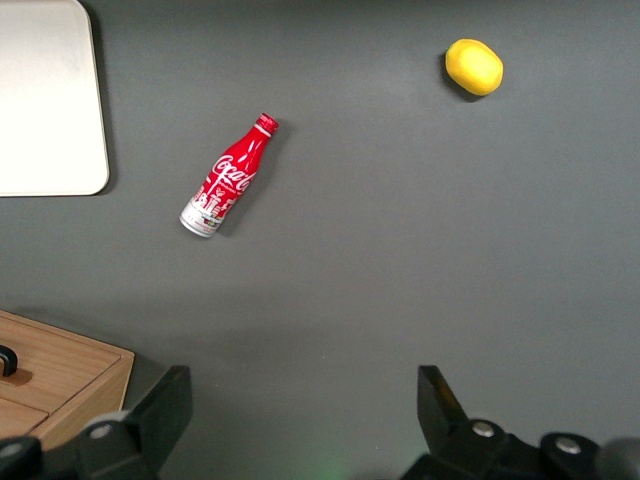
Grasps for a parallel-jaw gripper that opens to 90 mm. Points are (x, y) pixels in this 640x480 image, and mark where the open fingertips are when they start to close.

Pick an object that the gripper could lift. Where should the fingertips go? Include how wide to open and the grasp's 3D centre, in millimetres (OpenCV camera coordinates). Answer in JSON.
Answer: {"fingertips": [[457, 97], [486, 39]], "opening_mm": 83, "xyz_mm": [200, -235, 522]}

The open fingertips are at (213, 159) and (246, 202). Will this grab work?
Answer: Yes

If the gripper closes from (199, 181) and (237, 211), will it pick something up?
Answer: Yes

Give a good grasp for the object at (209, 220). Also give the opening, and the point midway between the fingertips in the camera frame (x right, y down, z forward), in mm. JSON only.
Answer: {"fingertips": [[213, 159], [254, 190]], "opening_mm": 72, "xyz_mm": [-130, -94, 554]}

